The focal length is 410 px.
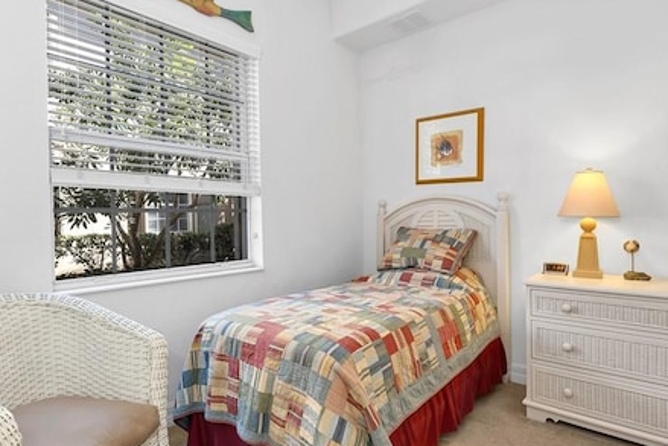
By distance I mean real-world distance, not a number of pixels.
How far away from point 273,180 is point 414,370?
62.9 inches

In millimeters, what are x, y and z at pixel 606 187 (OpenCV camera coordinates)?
(1484, -190, 2406)

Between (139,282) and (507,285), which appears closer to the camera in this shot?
(139,282)

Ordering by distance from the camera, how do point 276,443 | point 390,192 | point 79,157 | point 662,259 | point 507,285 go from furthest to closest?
1. point 390,192
2. point 507,285
3. point 662,259
4. point 79,157
5. point 276,443

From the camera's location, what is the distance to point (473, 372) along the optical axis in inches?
97.9

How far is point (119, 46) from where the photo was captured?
210cm

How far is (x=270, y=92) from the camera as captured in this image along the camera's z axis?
289 centimetres

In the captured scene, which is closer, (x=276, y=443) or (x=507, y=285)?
(x=276, y=443)

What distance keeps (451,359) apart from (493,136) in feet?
5.40

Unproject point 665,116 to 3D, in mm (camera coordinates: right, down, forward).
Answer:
(1821, -588, 2456)

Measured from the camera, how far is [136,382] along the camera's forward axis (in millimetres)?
1458

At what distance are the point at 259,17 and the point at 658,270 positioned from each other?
2898 mm

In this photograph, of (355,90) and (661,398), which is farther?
(355,90)

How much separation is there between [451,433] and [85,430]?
1746 mm

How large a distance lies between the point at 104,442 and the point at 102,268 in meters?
1.21

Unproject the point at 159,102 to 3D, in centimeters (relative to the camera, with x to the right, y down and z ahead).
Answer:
(-100, -68, 227)

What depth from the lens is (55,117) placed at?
73.3 inches

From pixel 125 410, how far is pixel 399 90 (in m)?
3.02

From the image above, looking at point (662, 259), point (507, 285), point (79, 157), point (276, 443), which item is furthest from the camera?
point (507, 285)

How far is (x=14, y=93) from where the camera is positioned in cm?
169

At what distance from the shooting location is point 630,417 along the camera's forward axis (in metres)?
2.08

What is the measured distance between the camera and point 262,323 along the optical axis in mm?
1821

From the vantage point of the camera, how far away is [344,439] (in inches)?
56.6
